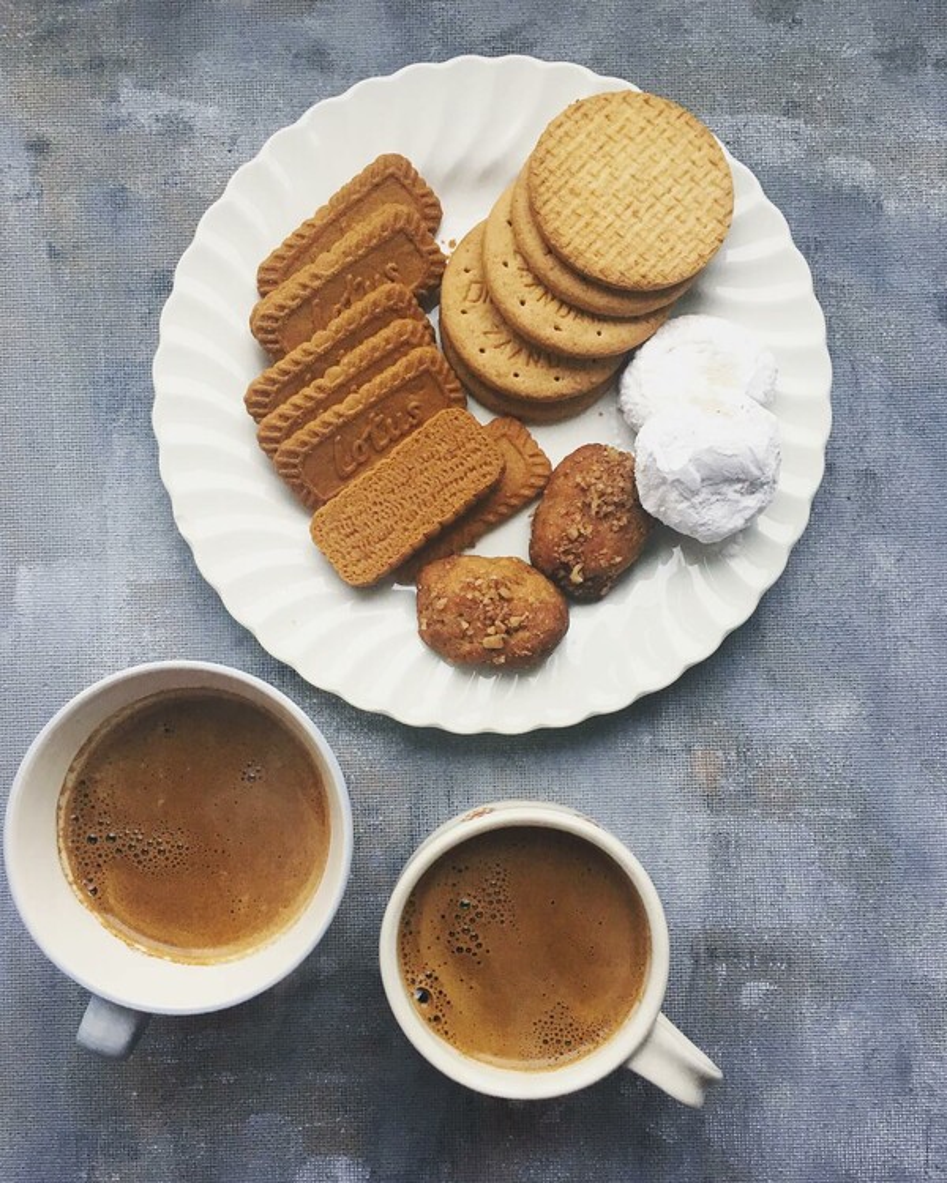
How long is the rectangular speculoos biscuit seen at (349, 278) please, in centimetres? Round it. Answer in a sentence.
I'd say 7 centimetres.

Find the distance between the round digestive biscuit seen at (630, 190) and the rectangular speculoos biscuit seen at (349, 278). [centimetres] Round it. Tell me briefly.
Roughly 9 centimetres in a straight line.

I'm curious how wide the white ceramic plate is. [centimetres] Round it. Tell me briefly.
Looks like 22 centimetres.

Quick one: depth of the white coffee mug seen at (617, 1051), in centimetres? Round it. Answer in a sentence.
It's roughly 50 centimetres from the lens.

